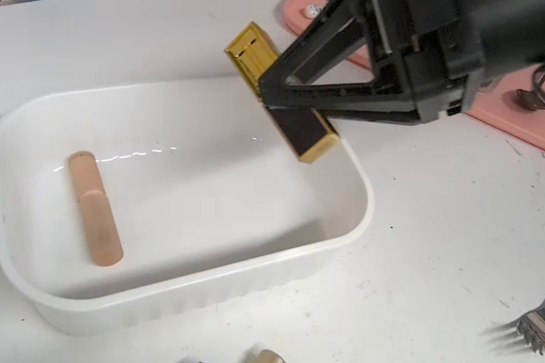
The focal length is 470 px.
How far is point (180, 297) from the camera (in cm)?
28.8
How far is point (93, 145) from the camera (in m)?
0.376
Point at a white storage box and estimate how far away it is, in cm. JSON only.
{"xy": [231, 217], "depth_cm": 37.9}
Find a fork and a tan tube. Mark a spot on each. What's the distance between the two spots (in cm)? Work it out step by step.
Fork: at (534, 325), depth ≈ 36.7 cm
Tan tube: at (96, 211), depth ≈ 33.9 cm
Gap across the image ≈ 34.3 cm
Depth gap = 36.7 − 33.9 = 2.8 cm
Distance = √(gap across the image² + depth gap²) = √(34.3² + 2.8²) = 34.4 cm
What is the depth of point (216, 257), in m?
0.357
